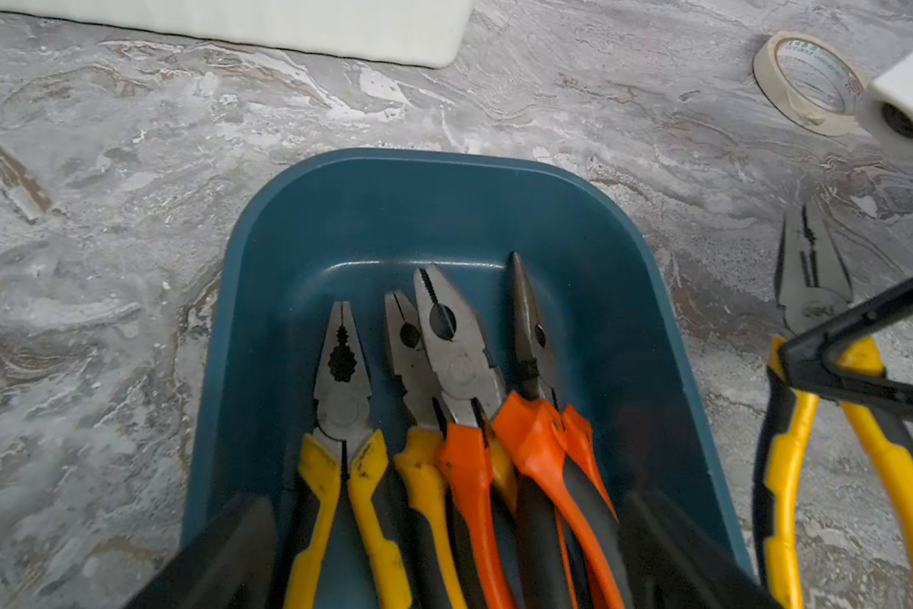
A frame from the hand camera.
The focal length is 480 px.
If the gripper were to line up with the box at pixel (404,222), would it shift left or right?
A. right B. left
B
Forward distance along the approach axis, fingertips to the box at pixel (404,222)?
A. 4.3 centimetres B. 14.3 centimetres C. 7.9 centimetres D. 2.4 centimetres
B
